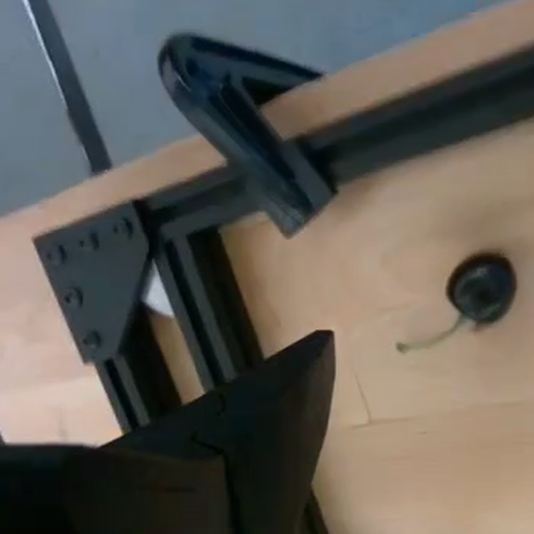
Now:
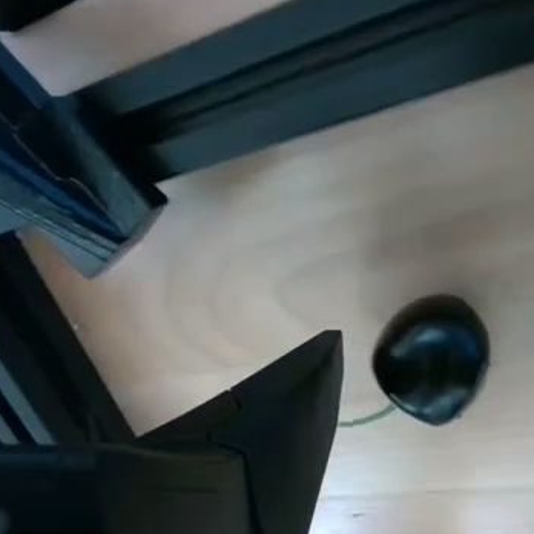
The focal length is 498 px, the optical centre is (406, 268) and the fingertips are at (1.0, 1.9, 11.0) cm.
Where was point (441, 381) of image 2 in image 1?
[487, 298]
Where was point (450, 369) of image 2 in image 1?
[492, 291]
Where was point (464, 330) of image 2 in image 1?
[500, 270]
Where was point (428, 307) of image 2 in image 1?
[477, 259]
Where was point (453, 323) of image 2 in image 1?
[493, 266]
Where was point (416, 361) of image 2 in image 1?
[472, 288]
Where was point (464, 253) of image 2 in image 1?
[498, 225]
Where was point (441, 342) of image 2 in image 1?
[486, 277]
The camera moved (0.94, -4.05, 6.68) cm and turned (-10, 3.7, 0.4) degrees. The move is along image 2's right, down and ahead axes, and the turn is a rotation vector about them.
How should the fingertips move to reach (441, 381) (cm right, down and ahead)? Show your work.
Same point in image 1: (487, 298)
Lens distortion: small
Corrected for the turn = (487, 298) rotated by (10, -3.7, -0.4) degrees = (454, 210)
Parallax in y = 210 - 381 = -171 px
Pixels from centre = 210 - 268 = -58 px
Depth = (focal length * move down - pixels from centre * move ahead) / parallax = (498 * (-4.05) - (-58) * 6.68) / (-171) = (-2016.9 - (-387.44)) / (-171) = -1629.46 / (-171) = 9.5 cm
Right of the camera = (x - centre x) * depth / focal length = (441 - 406) * 9.5 / 498 = 0.7 cm
Down from the camera = (y - centre y) * depth / focal length = (381 - 268) * 9.5 / 498 = 2.2 cm
From the fingertips = (right, down, depth) - fingertips = (0.7, 2.2, 9.5) - (1.0, 1.9, 11.0) = (-0.3, 0.3, -1.5) cm
Between the fingers? yes
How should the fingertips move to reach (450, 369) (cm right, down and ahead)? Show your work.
Same point in image 1: (492, 291)
Lens distortion: small
Corrected for the turn = (492, 291) rotated by (10, -3.7, -0.4) degrees = (459, 203)
Parallax in y = 203 - 369 = -166 px
Pixels from centre = 203 - 268 = -65 px
Depth = (focal length * move down - pixels from centre * move ahead) / parallax = (498 * (-4.05) - (-65) * 6.68) / (-166) = (-2016.9 - (-434.2)) / (-166) = -1582.7 / (-166) = 9.5 cm
Right of the camera = (x - centre x) * depth / focal length = (450 - 406) * 9.5 / 498 = 0.8 cm
Down from the camera = (y - centre y) * depth / focal length = (369 - 268) * 9.5 / 498 = 1.9 cm
From the fingertips = (right, down, depth) - fingertips = (0.8, 1.9, 9.5) - (1.0, 1.9, 11.0) = (-0.2, 0.0, -1.5) cm
Between the fingers? yes
